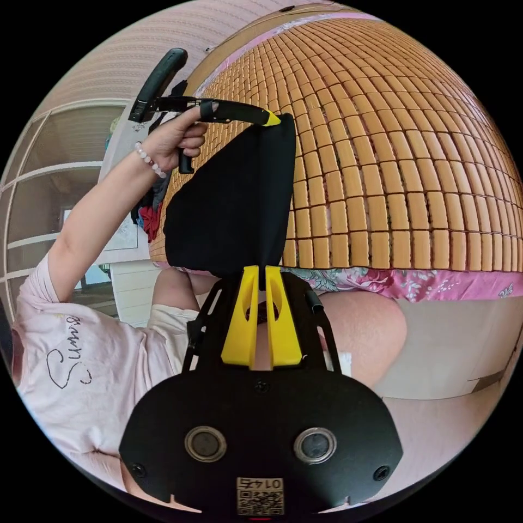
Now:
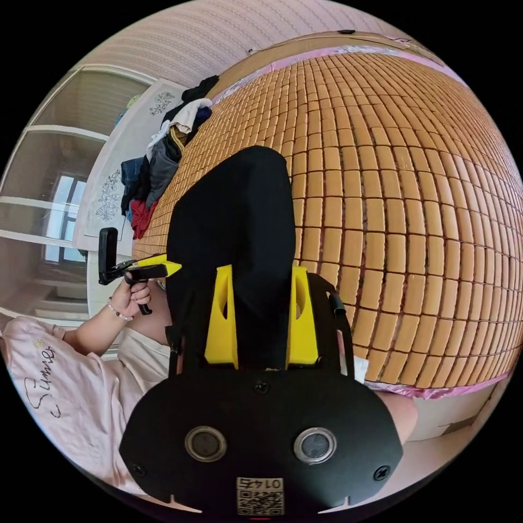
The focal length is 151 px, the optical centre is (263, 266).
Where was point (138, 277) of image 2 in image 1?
moved
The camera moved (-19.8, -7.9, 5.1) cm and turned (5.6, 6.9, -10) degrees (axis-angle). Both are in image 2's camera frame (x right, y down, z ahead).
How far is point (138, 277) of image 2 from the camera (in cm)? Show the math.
Same point in image 1: it moved, so can't triangulate
Depth by eye ≈ 22.0 cm
